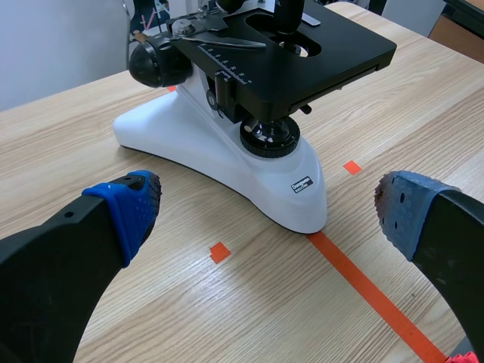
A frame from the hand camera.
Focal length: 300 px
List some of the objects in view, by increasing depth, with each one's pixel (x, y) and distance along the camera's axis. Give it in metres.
1. white and black microscope: [240, 69], 0.210 m
2. orange tape strip: [395, 319], 0.287 m
3. orange tape strip: [219, 252], 0.325 m
4. orange tape square: [352, 166], 0.405 m

